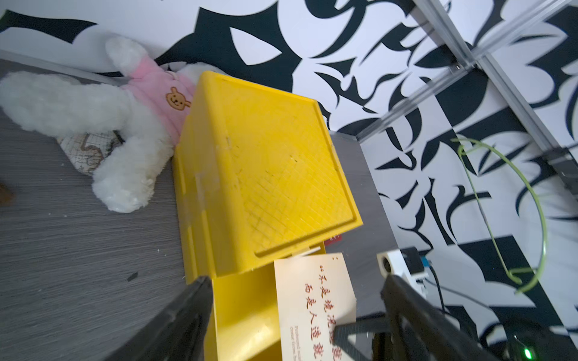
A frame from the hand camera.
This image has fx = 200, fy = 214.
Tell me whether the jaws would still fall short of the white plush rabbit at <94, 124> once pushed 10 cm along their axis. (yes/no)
yes
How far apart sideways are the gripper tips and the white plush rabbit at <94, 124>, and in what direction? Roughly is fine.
left by 11 in
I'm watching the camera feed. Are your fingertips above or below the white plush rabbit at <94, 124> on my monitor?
below
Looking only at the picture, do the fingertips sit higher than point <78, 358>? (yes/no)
yes
